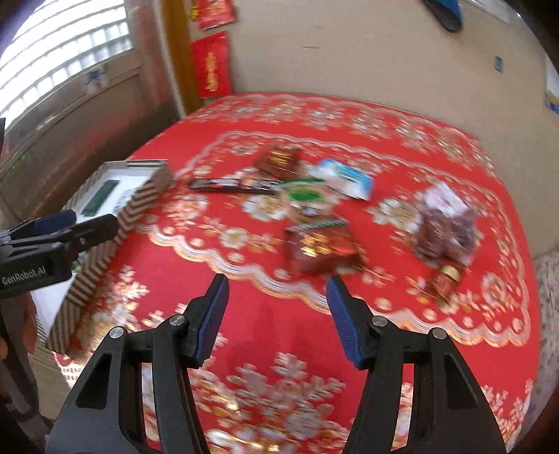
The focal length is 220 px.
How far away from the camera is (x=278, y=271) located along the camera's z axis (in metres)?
0.198

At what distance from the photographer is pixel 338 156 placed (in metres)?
0.313

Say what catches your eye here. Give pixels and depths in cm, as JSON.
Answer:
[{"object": "green-label pack", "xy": [304, 197], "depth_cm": 21.7}, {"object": "red floral cloth", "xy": [280, 349], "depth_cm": 15.2}, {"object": "striped-rim box", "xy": [140, 206], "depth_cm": 25.4}, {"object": "long dark bar", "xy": [231, 185], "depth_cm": 27.0}, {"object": "white-blue packet", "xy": [344, 178], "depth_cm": 24.2}, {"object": "small red jar", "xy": [444, 279], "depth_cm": 15.6}]

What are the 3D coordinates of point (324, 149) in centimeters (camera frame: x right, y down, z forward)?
(7.7, -12.8, 32.9)

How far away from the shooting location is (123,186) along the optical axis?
0.324 m

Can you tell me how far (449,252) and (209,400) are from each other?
26.0 centimetres

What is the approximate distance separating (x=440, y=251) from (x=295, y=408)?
0.645 ft

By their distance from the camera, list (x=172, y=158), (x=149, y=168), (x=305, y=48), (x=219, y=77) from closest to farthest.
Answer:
(x=149, y=168) → (x=172, y=158) → (x=305, y=48) → (x=219, y=77)

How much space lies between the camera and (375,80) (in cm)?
44.9

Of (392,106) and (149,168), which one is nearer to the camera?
(149,168)

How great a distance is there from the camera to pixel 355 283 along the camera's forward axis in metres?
0.182

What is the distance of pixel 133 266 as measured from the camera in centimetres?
21.2

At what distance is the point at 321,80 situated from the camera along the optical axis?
52.0 centimetres

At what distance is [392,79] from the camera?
1.387 feet

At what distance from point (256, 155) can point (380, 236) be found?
0.225m

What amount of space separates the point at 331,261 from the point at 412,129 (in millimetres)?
415

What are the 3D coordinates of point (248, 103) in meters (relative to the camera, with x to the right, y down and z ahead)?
(-0.082, -0.356, 0.536)

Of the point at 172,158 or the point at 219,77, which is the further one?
the point at 219,77
